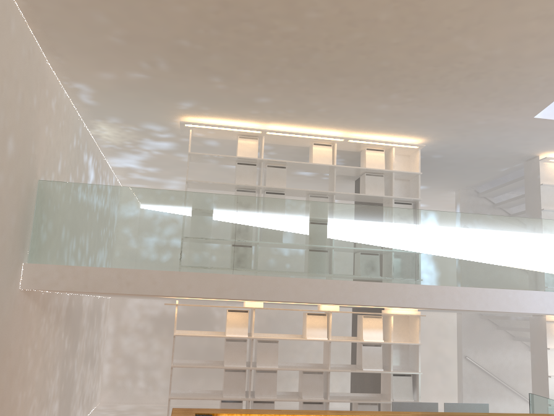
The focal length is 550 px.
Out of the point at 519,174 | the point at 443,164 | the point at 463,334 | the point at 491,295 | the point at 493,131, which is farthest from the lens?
the point at 519,174

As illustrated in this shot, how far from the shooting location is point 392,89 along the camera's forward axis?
17.5 ft

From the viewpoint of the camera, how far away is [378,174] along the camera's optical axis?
6.82 meters

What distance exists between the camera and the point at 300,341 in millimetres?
10345

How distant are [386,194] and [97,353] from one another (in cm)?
546

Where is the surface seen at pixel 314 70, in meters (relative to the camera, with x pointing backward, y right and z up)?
(-5.05, 0.35, 1.26)

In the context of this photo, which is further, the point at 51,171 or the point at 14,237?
the point at 51,171

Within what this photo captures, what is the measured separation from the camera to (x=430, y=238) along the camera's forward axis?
5.52m

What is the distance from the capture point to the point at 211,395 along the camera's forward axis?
617 centimetres

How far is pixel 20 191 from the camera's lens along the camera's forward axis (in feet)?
15.1

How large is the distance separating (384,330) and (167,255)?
2974mm

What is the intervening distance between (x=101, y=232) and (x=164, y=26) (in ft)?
6.30

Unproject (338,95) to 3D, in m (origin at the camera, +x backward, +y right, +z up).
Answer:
(-5.51, 0.62, 1.13)

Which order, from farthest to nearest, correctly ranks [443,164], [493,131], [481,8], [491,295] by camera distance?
[443,164]
[493,131]
[491,295]
[481,8]

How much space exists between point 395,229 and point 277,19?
2387 millimetres

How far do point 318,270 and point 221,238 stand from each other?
38.4 inches

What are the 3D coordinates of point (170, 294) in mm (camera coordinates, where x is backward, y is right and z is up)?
(-4942, -956, -779)

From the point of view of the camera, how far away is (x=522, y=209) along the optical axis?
9.37 meters

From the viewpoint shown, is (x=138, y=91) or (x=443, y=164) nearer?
(x=138, y=91)

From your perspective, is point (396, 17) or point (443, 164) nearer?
point (396, 17)

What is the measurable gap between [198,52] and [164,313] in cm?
634

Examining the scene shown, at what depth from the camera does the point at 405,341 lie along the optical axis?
673cm

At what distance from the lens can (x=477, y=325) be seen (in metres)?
8.89
